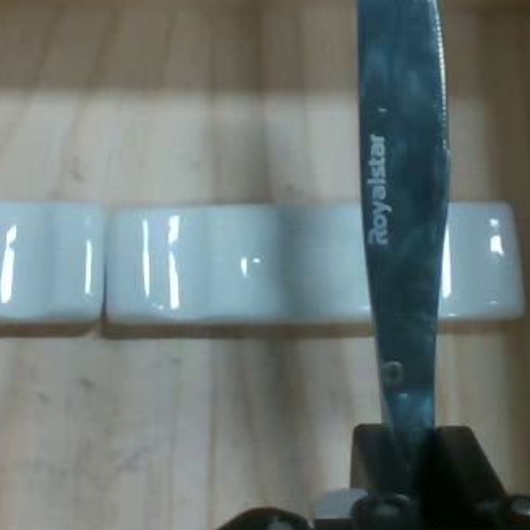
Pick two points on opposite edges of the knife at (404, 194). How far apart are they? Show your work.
Physical size: about 1.6 cm
Endpoints: (362, 195), (448, 193)
Size in the image = sqrt((448 - 362)^2 + (195 - 193)^2) = 86 px
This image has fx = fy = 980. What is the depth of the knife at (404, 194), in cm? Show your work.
Distance from the camera = focal length * physical size / size in the image = 980 * 1.6 / 86 = 18.2 cm
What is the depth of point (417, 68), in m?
0.178
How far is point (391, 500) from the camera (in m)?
0.143
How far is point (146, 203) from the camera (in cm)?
27.8
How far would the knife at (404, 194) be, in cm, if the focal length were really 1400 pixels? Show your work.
Distance from the camera = focal length * physical size / size in the image = 1400 * 1.6 / 86 = 26.0 cm
